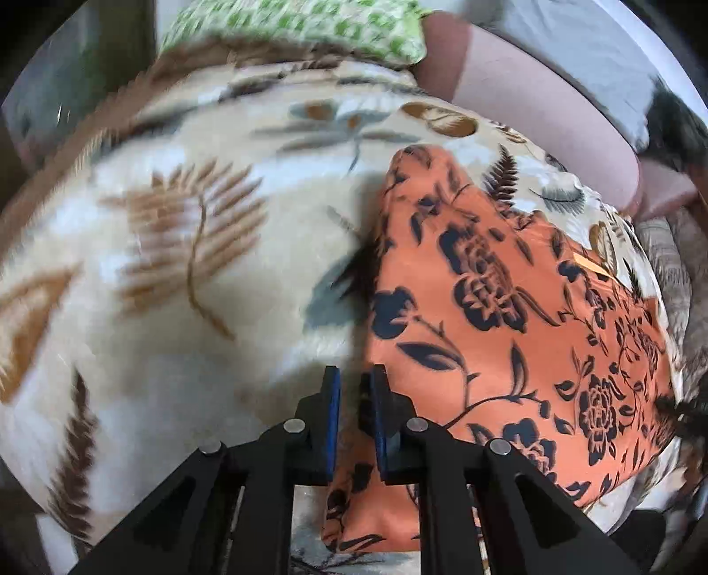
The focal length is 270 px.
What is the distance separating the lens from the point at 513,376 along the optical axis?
0.130m

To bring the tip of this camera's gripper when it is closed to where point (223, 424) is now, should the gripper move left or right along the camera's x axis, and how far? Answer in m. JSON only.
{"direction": "left", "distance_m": 0.059}

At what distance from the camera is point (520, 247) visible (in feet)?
0.635

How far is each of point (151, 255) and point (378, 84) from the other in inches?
15.66

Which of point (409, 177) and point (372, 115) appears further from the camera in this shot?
point (372, 115)

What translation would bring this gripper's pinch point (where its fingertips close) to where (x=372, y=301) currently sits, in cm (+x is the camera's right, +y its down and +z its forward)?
(1.0, -3.6, 0.0)

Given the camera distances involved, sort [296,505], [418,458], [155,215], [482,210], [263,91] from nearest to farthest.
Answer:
[418,458]
[296,505]
[155,215]
[482,210]
[263,91]

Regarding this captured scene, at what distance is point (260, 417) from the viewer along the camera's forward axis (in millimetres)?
113

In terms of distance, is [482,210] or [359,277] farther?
[482,210]

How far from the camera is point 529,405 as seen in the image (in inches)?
4.93

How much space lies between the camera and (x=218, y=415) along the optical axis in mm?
107

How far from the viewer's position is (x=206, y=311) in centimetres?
12.6

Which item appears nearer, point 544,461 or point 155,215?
point 544,461

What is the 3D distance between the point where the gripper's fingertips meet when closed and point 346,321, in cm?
3.0

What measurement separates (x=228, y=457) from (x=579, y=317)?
26.5cm

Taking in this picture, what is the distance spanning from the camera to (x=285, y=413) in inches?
4.62

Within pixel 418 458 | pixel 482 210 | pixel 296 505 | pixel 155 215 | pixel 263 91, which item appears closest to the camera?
pixel 418 458

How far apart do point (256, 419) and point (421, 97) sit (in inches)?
19.62

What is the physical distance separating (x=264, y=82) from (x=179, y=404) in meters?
0.364

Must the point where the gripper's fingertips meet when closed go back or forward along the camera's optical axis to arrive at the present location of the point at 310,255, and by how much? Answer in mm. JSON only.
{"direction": "forward", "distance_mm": 29}

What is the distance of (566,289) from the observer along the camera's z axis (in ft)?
0.617

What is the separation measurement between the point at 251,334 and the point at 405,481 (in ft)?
0.319

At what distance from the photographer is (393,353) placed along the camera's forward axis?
12.0 cm

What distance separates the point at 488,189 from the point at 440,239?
176 mm

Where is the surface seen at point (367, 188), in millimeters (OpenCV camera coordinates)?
(12, -91, 202)

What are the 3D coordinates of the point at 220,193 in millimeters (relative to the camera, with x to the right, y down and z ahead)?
(-97, -82, 171)

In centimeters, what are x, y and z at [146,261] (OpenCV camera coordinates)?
(-13.0, -2.7, 13.4)
